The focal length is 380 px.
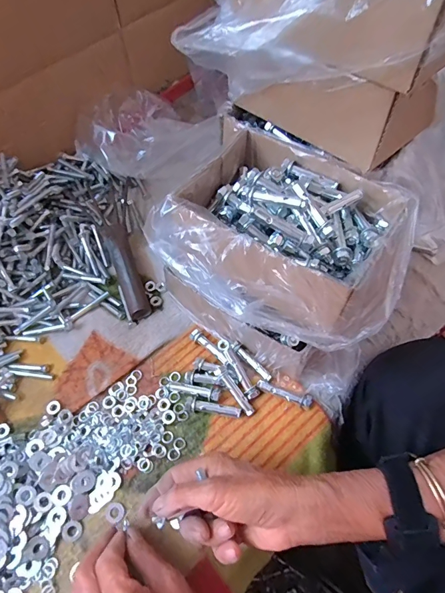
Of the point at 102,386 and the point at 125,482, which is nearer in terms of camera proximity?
the point at 125,482

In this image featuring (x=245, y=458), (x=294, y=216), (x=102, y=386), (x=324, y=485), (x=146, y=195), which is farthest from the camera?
(x=146, y=195)

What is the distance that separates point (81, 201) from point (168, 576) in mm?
445

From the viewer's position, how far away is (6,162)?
499 millimetres

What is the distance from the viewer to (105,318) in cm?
45.3

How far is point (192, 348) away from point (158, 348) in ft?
0.123

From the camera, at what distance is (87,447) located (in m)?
0.374

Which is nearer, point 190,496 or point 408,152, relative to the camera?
point 190,496

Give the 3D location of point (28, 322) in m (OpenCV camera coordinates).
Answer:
(-0.225, 0.030, 0.443)

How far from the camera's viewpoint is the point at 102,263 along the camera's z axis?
0.488m

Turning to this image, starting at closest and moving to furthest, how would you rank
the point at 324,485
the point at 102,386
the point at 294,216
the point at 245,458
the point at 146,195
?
the point at 324,485 < the point at 294,216 < the point at 245,458 < the point at 102,386 < the point at 146,195

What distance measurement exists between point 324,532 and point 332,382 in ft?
0.476

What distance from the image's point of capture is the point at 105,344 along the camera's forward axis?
43.5 cm

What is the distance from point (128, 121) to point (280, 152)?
0.277 m

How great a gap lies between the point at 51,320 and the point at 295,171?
0.318 meters

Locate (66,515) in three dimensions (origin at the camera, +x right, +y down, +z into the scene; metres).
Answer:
(-0.142, 0.199, 0.347)

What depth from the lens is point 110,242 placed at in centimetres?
47.0

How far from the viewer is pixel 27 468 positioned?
1.171ft

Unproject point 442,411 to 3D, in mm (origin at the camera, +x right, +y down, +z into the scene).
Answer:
(199, 104, 345)

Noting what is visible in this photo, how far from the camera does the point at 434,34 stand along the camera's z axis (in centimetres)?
23.1

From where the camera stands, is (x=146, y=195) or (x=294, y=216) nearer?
(x=294, y=216)

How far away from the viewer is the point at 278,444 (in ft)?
1.235

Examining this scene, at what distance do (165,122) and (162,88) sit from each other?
84 mm
